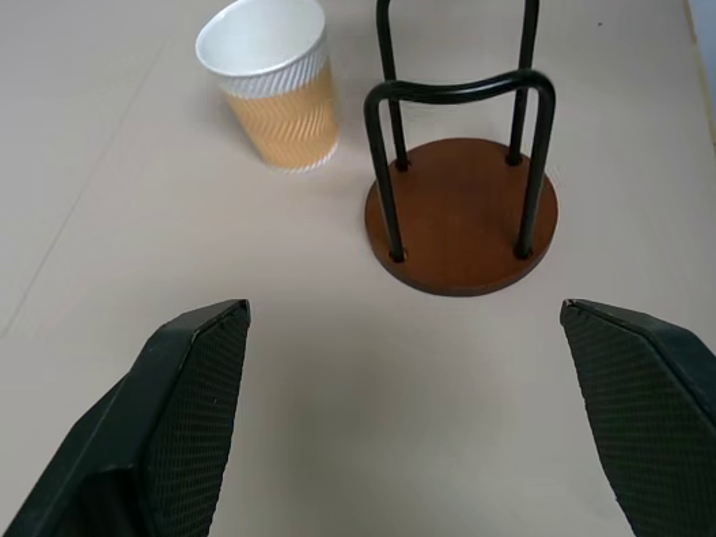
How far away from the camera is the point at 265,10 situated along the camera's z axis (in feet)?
1.026

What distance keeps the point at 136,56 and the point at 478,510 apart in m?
0.428

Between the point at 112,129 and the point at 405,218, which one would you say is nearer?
the point at 405,218

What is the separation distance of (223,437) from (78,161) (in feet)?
1.218

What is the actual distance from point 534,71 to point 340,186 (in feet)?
0.566

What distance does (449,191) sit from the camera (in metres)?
0.305

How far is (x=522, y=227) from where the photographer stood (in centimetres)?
24.8

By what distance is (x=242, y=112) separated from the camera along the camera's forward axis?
1.023 feet

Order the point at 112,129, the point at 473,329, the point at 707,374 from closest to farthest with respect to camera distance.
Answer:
the point at 707,374
the point at 473,329
the point at 112,129

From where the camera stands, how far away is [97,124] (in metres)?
0.408

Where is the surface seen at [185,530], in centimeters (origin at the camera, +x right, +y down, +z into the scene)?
(-2.3, 3.5, 6.9)

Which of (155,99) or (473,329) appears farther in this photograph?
(155,99)

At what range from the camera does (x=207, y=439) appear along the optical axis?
7.8 centimetres

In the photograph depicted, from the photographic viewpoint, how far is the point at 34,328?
317 millimetres

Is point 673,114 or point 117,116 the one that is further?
point 117,116

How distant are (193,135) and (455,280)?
225 mm

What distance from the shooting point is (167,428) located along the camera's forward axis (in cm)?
6.5

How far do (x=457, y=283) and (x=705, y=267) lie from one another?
0.125 meters

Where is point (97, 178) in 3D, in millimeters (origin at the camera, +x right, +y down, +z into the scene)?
(-186, -64, 377)

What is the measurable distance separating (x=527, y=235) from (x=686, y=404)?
19.3 centimetres

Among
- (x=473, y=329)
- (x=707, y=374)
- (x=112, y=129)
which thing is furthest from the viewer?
(x=112, y=129)

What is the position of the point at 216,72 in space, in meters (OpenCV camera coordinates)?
(-0.075, -0.105, 0.284)

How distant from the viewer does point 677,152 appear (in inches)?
12.02
